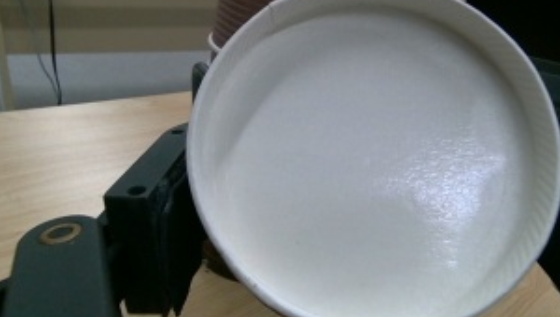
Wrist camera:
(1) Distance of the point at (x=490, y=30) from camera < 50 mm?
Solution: no
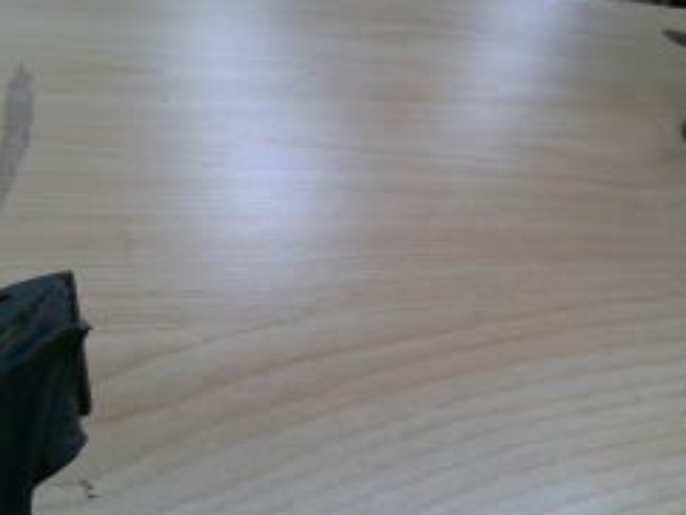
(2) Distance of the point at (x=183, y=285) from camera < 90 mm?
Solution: no
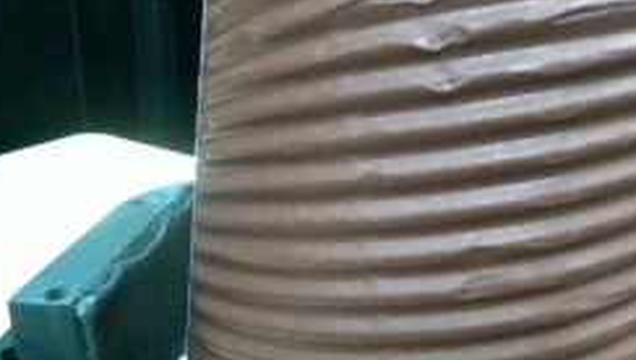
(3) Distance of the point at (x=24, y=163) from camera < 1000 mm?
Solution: yes
